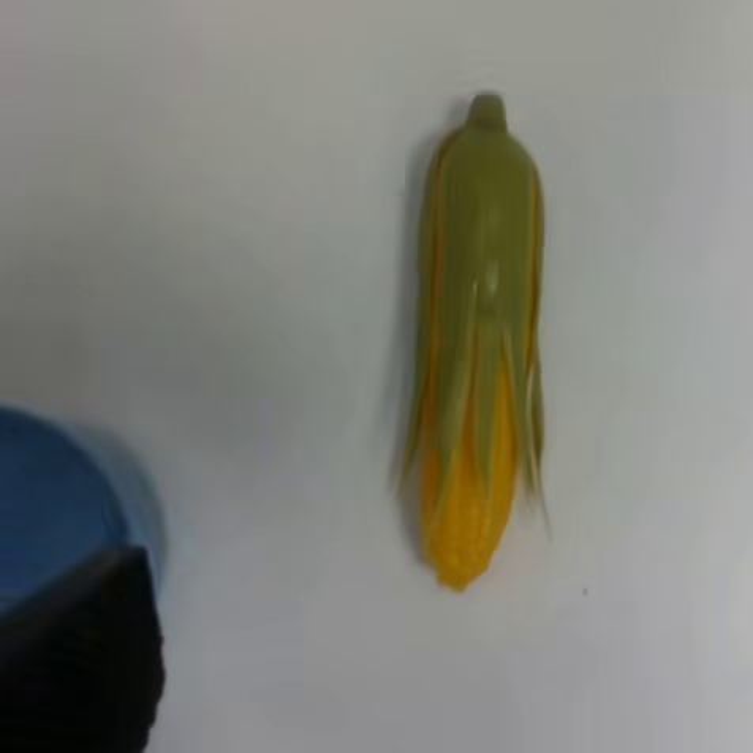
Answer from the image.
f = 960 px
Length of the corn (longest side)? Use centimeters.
19.9
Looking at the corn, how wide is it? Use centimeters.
4.9
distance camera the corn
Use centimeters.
36.9
